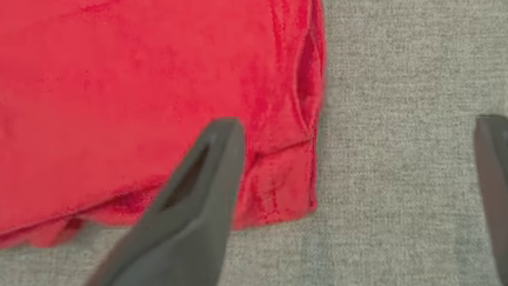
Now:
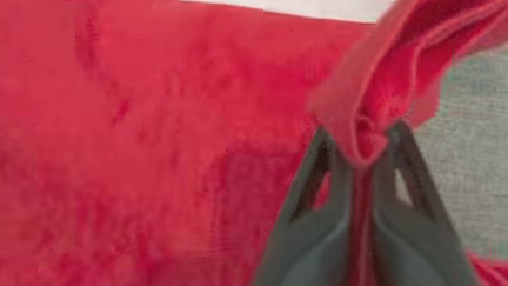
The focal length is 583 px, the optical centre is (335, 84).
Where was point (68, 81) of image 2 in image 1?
out of view
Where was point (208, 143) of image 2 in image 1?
out of view
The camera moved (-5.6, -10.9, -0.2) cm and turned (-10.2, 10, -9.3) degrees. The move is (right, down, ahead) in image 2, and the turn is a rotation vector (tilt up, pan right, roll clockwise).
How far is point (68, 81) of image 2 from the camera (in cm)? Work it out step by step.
Match in image 1: out of view, so can't triangulate
Depth ≈ 17.8 cm
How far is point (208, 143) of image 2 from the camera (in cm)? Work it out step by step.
Match in image 1: out of view, so can't triangulate
Depth ≈ 18.2 cm
